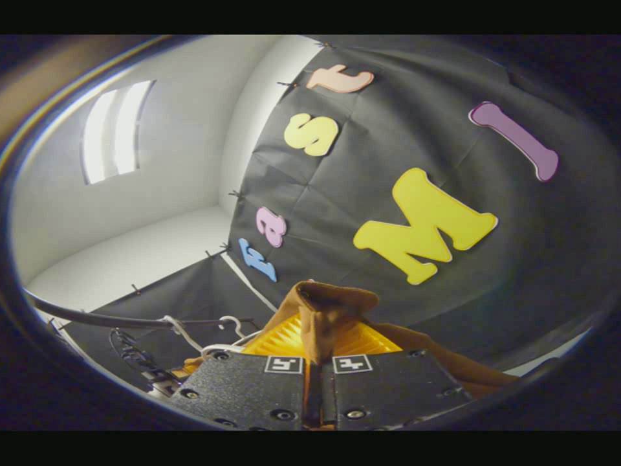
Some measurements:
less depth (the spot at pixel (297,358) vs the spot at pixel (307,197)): The spot at pixel (297,358)
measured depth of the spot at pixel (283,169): 27.5 inches
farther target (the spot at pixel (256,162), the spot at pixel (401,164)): The spot at pixel (256,162)
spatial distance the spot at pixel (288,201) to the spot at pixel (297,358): 27.9 inches
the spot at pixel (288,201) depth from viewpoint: 29.3 inches
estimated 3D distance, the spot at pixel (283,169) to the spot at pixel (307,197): 6.4 inches
